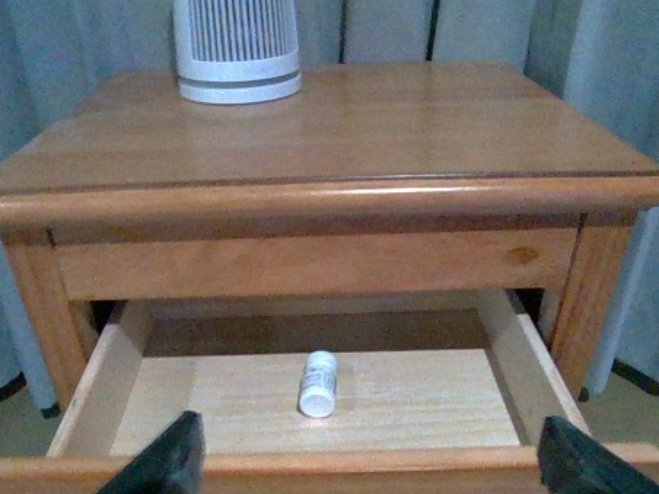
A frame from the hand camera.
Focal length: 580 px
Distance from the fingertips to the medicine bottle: 385mm.
